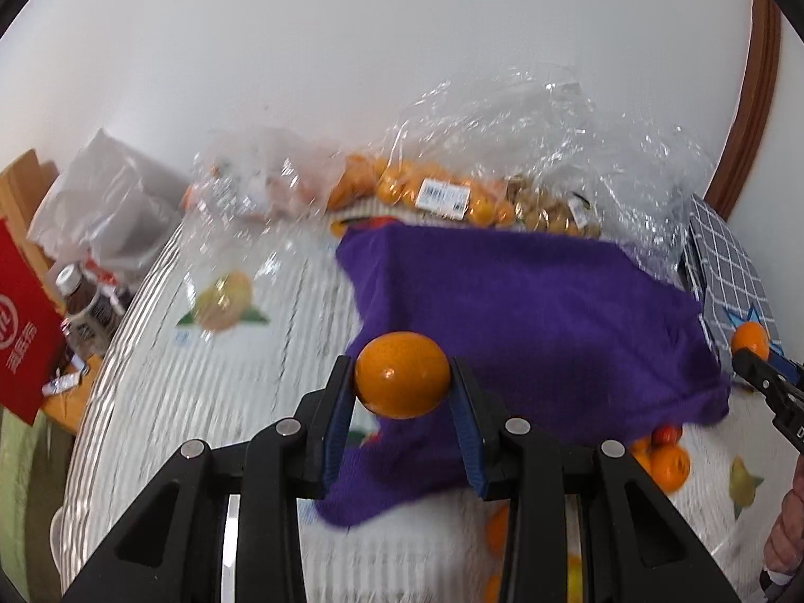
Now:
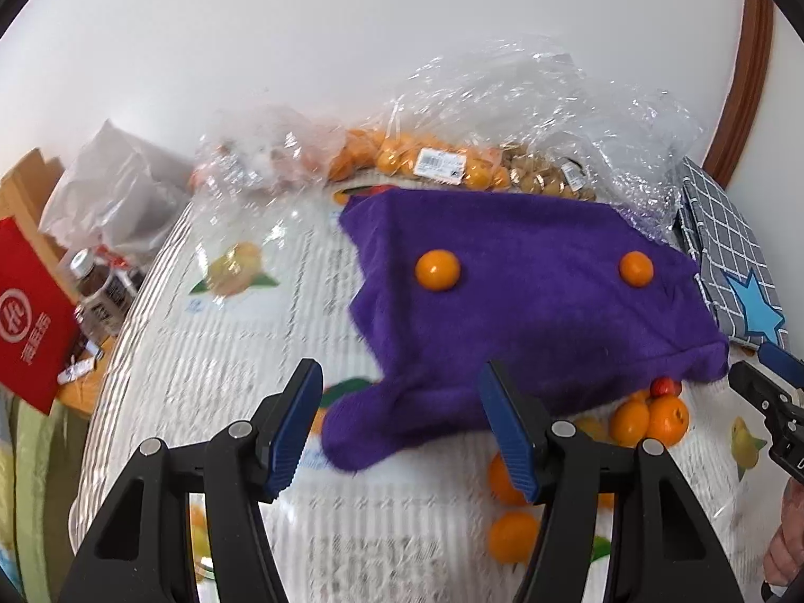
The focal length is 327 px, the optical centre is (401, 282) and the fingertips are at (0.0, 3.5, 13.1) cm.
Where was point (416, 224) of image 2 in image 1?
[418, 263]
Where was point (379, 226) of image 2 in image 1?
[378, 264]
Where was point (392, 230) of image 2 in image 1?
[392, 269]
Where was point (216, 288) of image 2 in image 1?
[204, 322]
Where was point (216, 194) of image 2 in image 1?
[207, 219]
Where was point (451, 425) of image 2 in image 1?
[449, 480]
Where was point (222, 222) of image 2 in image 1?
[212, 251]
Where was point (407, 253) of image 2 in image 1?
[407, 295]
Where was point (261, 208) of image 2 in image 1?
[253, 237]
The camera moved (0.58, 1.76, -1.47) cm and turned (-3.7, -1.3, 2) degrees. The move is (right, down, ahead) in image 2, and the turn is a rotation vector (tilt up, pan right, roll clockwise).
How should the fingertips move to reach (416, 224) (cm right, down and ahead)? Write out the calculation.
Match in image 1: (418, 263)
Lens distortion: small
Corrected for the turn = (418, 263) rotated by (3.7, 1.3, -2) degrees = (425, 241)
Disparity in y = 241 - 224 = 17 px
Pixels from centre = 241 - 282 = -41 px
Depth = (focal length * move down - pixels from centre * move ahead) / disparity = (327 * 1.76 - (-41) * (-1.47)) / 17 = (575.52 - 60.27) / 17 = 515.25 / 17 = 30.3 cm
Right of the camera = (x - centre x) * depth / focal length = (416 - 401) * 30.3 / 327 = 1.4 cm
Down from the camera = (y - centre y) * depth / focal length = (224 - 282) * 30.3 / 327 = -5.4 cm
From the fingertips = (right, down, depth) - fingertips = (1.4, -5.4, 30.3) - (0.0, 3.5, 13.1) = (1.4, -8.9, 17.2) cm
Between the fingers? no
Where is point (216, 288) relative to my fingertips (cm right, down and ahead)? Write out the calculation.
Match in image 1: (204, 322)
Lens distortion: too large to triangulate
Depth ≈ 25.5 cm
Right of the camera ≈ -16.3 cm
Down from the camera ≈ 0.5 cm
From the fingertips = (right, down, depth) - fingertips = (-16.3, 0.5, 25.5) - (0.0, 3.5, 13.1) = (-16.3, -3.0, 12.4) cm
Between the fingers? no
